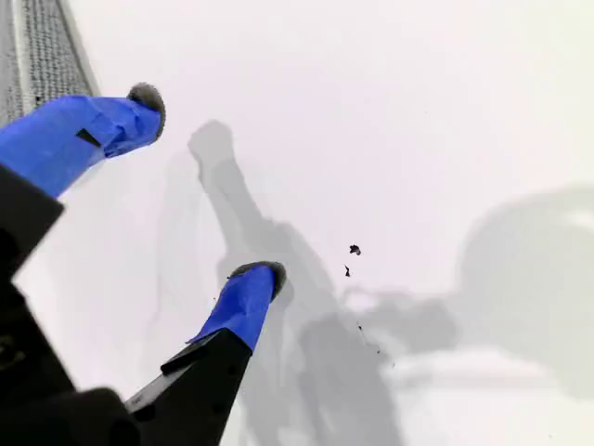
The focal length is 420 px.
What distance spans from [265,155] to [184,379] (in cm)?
9.6

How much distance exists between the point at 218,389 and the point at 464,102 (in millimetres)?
105

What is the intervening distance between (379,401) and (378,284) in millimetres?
45

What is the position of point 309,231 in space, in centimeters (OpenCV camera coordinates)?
(0.3, 0.4, 15.9)

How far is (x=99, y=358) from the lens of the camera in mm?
237

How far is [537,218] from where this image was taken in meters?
0.121

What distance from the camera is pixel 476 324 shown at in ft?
0.439

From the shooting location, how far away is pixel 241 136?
0.164 m

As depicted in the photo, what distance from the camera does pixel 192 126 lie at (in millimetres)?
175

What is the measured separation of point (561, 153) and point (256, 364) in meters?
0.138

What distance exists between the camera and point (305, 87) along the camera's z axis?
0.485 ft

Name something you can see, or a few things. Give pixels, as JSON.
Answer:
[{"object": "towel", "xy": [45, 45]}]

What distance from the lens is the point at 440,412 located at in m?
0.144

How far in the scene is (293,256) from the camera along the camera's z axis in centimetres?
16.4

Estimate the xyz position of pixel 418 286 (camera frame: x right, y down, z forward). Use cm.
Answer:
(4.0, 2.2, 14.1)

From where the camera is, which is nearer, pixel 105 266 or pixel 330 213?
pixel 330 213

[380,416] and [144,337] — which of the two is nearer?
[380,416]

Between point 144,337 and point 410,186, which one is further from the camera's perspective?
point 144,337
